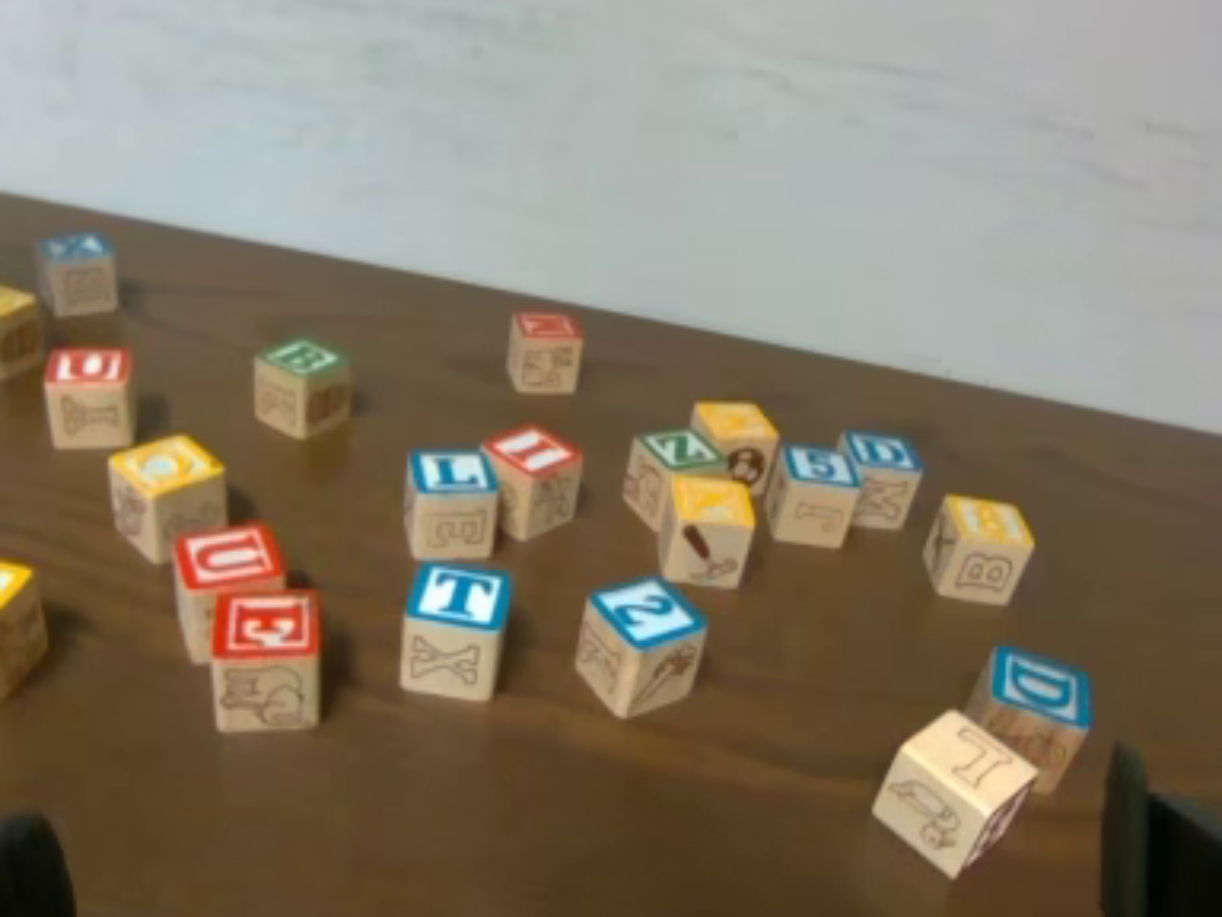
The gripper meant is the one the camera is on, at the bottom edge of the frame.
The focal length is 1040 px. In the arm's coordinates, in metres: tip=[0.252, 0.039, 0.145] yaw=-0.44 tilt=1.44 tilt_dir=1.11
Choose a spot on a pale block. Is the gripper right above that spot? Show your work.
Pale block: at (453, 622)
Going straight down, the gripper lands: below the picture
Gap right in the picture ≈ -0.024 m
Gap up in the picture ≈ 0.185 m
Picture right, in the arm's axes = (cos(yaw), sin(yaw)) = (cos(-0.44), sin(-0.44)) = (0.905, -0.426)
Picture up, in the arm's axes = (-sin(yaw), cos(yaw)) = (0.426, 0.905)
Move = gap right · picture right + gap up · picture up = -0.024 · (0.905, -0.426) + 0.185 · (0.426, 0.905) = (0.057, 0.178) m
Target = tip + move = (0.252, 0.039) + (0.057, 0.178) = (0.309, 0.217) m
Length of the move = √(0.057² + 0.178²) = 0.187 m
Lined up (within 0.02 m)? 0.187 ≥ 0.02, so no
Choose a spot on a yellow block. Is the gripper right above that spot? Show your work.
Yellow block: at (163, 466)
Going straight down, the gripper lands: below the picture
Gap right in the picture ≈ -0.132 m
Gap up in the picture ≈ 0.251 m
Picture right, in the arm's axes = (cos(yaw), sin(yaw)) = (cos(-0.44), sin(-0.44)) = (0.905, -0.426)
Picture up, in the arm's axes = (-sin(yaw), cos(yaw)) = (0.426, 0.905)
Move = gap right · picture right + gap up · picture up = -0.132 · (0.905, -0.426) + 0.251 · (0.426, 0.905) = (-0.013, 0.283) m
Target = tip + move = (0.252, 0.039) + (-0.013, 0.283) = (0.239, 0.322) m
Length of the move = √((-0.013)² + 0.283²) = 0.283 m
Lined up (within 0.02 m)? 0.283 ≥ 0.02, so no
